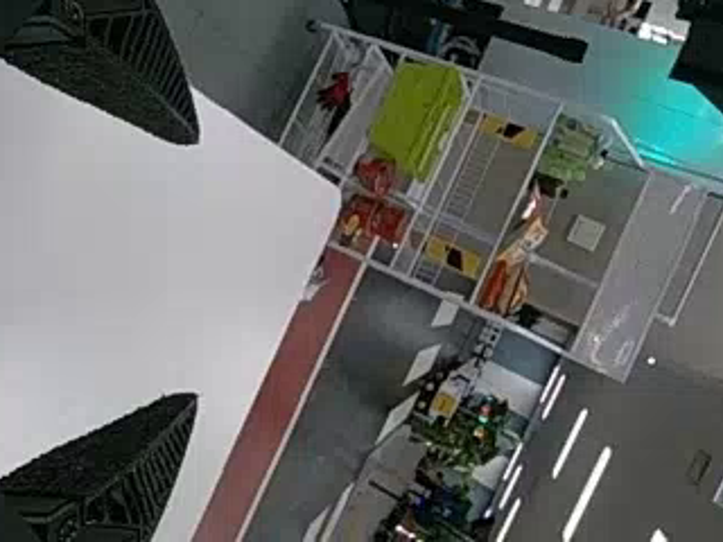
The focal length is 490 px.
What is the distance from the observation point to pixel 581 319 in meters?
2.072

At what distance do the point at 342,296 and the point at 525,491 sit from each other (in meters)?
8.042

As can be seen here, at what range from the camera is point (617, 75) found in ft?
6.845

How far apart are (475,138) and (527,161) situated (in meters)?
0.263

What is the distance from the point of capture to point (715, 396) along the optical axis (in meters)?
3.813

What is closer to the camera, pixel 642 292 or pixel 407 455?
pixel 642 292

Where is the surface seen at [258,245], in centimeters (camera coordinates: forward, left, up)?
(51.9, 10.6, 2.7)

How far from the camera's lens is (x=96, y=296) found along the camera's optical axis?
1.184 ft

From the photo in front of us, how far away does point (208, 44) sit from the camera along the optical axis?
1.380 meters

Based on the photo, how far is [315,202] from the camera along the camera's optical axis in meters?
0.588

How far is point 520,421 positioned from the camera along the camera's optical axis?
379.44 inches

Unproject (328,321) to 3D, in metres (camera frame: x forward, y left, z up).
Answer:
(3.211, 0.209, -0.330)

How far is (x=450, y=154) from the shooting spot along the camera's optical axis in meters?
2.229

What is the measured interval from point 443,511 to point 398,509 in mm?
842

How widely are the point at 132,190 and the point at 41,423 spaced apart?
18.2cm

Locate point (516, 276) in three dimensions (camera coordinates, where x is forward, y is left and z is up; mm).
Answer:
(1486, -479, -17)

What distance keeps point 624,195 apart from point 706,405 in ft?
9.646

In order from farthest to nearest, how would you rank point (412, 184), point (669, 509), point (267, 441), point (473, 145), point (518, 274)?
point (669, 509), point (267, 441), point (473, 145), point (412, 184), point (518, 274)

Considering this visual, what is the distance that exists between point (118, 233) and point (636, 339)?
5.391 feet

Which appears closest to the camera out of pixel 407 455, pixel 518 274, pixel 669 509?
pixel 518 274

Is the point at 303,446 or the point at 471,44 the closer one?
the point at 471,44

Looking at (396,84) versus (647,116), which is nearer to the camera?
(396,84)

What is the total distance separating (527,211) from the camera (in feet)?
4.839
